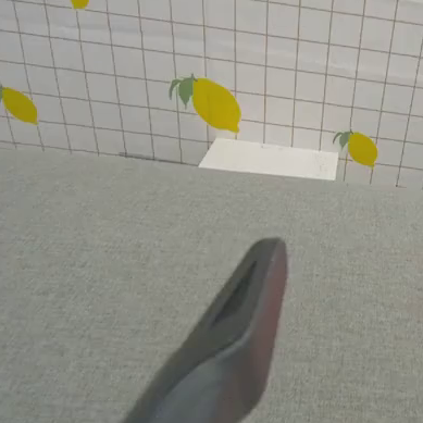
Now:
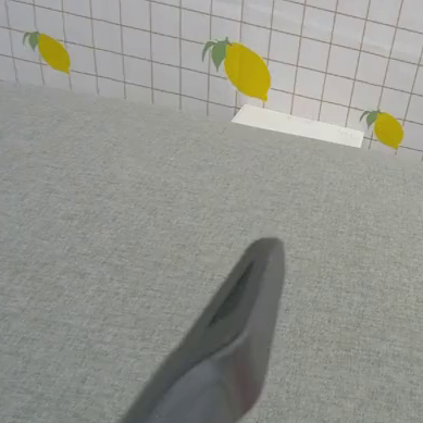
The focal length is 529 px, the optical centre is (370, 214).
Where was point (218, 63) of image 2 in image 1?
[185, 100]
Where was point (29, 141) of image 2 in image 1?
out of view
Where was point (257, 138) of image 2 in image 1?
[227, 183]
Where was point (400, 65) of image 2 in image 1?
[367, 85]
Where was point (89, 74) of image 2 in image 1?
[58, 123]
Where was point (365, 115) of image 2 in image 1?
[338, 137]
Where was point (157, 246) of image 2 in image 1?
[134, 312]
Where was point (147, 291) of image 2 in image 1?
[127, 361]
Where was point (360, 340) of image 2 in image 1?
[342, 387]
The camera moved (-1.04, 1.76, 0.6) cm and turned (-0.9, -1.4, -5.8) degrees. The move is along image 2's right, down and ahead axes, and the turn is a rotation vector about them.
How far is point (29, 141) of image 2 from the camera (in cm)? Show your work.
Same point in image 1: out of view, so can't triangulate
Estimated depth ≈ 32.9 cm
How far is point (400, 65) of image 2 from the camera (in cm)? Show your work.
Same point in image 1: (367, 85)
Lens distortion: small
Corrected for the turn = (367, 85) rotated by (0.9, 1.4, 5.8) degrees = (393, 77)
Shift in y = 77 − 65 = 12 px
Pixels from centre = 77 − 214 = -137 px
Depth = (focal length × move down − pixels from centre × move ahead) ÷ shift = (529 × 1.76 − (-137) × 0.6) ÷ 12 = (931.04 − (-82.2)) ÷ 12 = 1013.24 ÷ 12 = 84.4 cm
